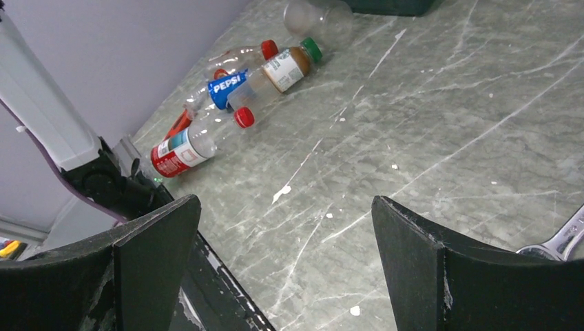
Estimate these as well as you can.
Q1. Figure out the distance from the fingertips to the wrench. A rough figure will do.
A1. 9 inches.

